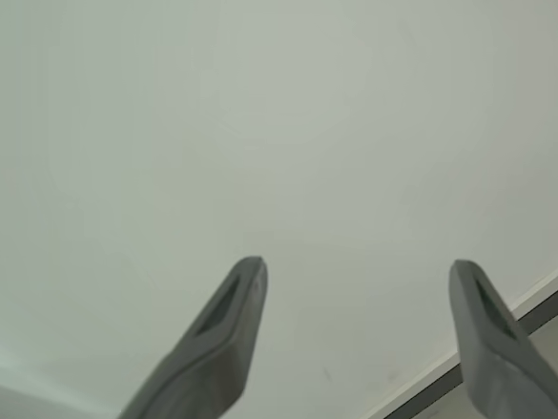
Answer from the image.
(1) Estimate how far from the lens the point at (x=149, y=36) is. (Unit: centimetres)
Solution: 63.4 cm
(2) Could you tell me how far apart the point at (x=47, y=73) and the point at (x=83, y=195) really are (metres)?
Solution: 0.176 m
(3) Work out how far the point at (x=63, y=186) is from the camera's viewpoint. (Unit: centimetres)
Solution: 76.4 cm
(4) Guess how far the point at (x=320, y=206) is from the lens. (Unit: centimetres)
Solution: 69.2 cm
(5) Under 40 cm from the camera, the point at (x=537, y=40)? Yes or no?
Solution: no
